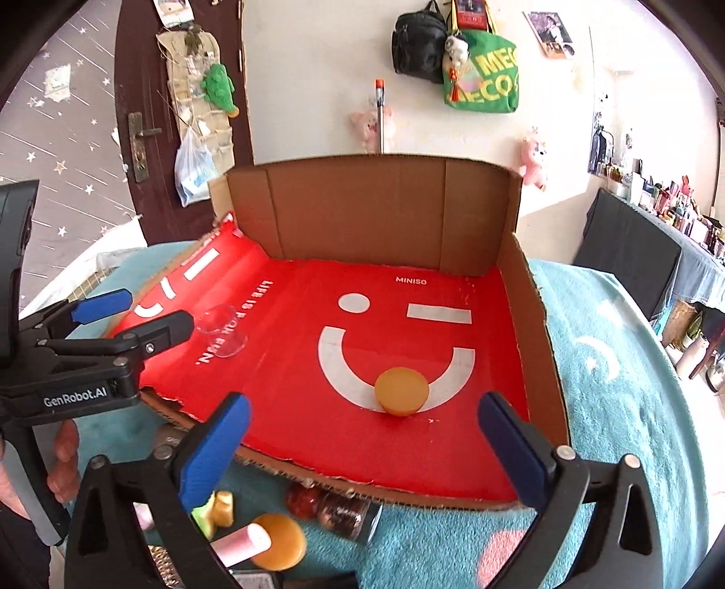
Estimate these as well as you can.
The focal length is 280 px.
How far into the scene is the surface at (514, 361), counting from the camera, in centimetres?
18.9 centimetres

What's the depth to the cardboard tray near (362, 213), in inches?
12.0 inches

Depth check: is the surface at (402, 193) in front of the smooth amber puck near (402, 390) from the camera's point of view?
Nope

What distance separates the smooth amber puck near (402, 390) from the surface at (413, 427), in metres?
0.028 metres

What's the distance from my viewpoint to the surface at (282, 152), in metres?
1.224 metres

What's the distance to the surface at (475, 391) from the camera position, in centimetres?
19.8 centimetres

